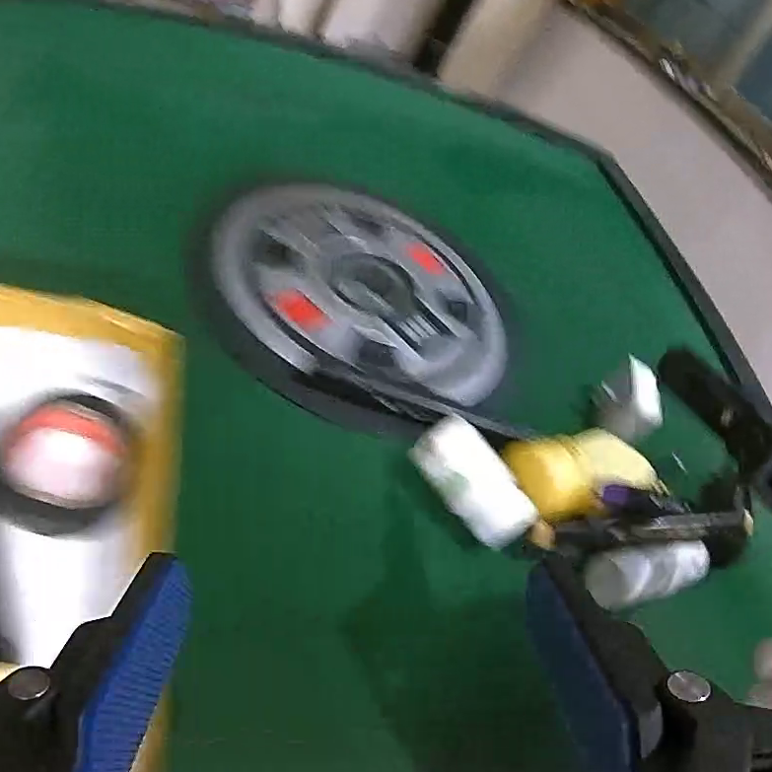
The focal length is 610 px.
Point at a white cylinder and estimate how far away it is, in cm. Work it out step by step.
Position in the image: (471, 482)
Endpoints: (428, 429), (520, 539)
Size in the image = √((520 - 428)² + (539 - 429)²) = 143 px
Physical size ≈ 7.1 cm
Distance from the camera = focal length × physical size / size in the image = 610 × 7.1 / 143 = 30.3 cm
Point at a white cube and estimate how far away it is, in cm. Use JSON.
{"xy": [634, 398], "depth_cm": 36.1}
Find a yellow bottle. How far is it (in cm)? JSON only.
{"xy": [565, 477], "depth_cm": 29.1}
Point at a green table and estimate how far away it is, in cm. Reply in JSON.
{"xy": [52, 157], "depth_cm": 34.4}
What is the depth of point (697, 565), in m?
0.307
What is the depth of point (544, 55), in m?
1.845
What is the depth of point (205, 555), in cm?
23.6
